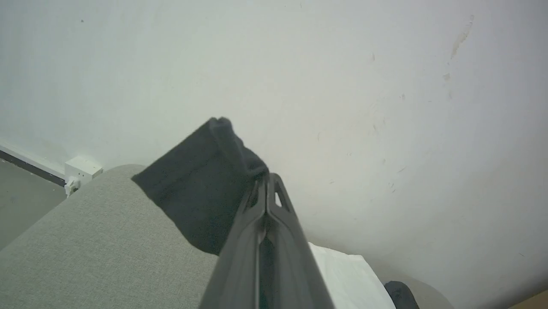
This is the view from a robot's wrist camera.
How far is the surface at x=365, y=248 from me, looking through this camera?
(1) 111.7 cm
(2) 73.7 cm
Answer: 2
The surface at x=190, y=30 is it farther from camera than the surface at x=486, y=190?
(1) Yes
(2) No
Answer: 2
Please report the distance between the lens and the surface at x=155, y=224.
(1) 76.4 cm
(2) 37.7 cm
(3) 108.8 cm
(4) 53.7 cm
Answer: 2
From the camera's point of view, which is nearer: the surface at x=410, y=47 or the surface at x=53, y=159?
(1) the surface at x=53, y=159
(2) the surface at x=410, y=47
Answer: 2
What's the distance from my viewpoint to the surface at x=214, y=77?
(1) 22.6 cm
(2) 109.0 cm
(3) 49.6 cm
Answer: 3
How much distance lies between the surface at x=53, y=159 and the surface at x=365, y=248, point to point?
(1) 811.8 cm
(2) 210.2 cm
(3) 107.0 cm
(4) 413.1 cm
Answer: 3
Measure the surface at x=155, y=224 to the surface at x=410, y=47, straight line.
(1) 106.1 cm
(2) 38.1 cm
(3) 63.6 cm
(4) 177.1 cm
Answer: 3
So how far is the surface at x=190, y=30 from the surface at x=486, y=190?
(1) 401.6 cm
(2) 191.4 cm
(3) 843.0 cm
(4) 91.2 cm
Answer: 4
